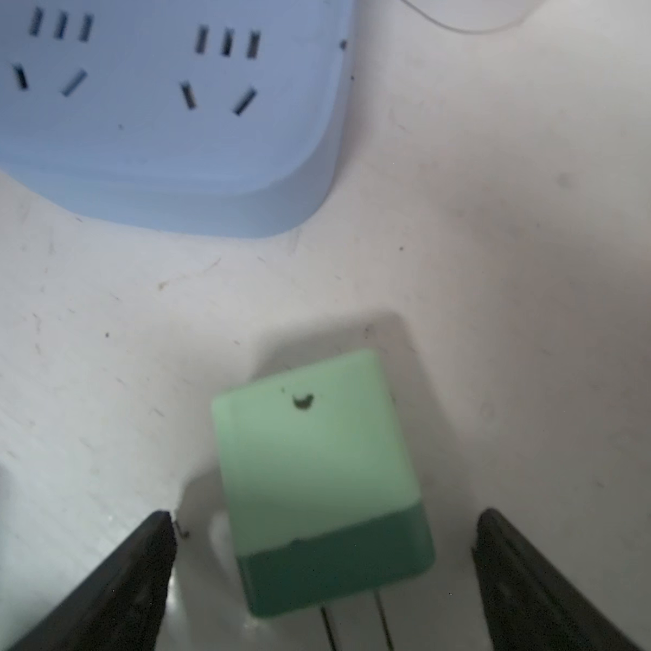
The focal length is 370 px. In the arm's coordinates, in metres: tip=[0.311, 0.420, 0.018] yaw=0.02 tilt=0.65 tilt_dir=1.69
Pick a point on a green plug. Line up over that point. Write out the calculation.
Green plug: pixel (312, 451)
Spot straight below the gripper: (319, 528)
Error right in the image ≈ 0.000 m
Error up in the image ≈ 0.021 m
Image right, in the arm's axes = (cos(yaw), sin(yaw)) = (cos(0.02), sin(0.02)) = (1.000, 0.020)
Image up, in the arm's axes = (-sin(yaw), cos(yaw)) = (-0.020, 1.000)
Move = error right × image right + error up × image up = 0.000 × (1.000, 0.020) + 0.021 × (-0.020, 1.000) = (0.000, 0.021) m
New position = tip + move = (0.311, 0.420) + (0.000, 0.021) = (0.311, 0.441) m
Distance to move = √(0.000² + 0.021²) = 0.021 m
Lined up before the move (within 0.02 m)? 0.021 ≥ 0.02, so no
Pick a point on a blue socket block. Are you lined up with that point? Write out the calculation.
Blue socket block: pixel (142, 113)
Spot straight below the gripper: (319, 528)
Error right in the image ≈ -0.038 m
Error up in the image ≈ 0.093 m
Image right, in the arm's axes = (cos(yaw), sin(yaw)) = (cos(0.02), sin(0.02)) = (1.000, 0.020)
Image up, in the arm's axes = (-sin(yaw), cos(yaw)) = (-0.020, 1.000)
Move = error right × image right + error up × image up = -0.038 × (1.000, 0.020) + 0.093 × (-0.020, 1.000) = (-0.040, 0.092) m
New position = tip + move = (0.311, 0.420) + (-0.040, 0.092) = (0.271, 0.512) m
Distance to move = √((-0.040)² + 0.092²) = 0.100 m
Lined up (within 0.02 m)? 0.100 ≥ 0.02, so no
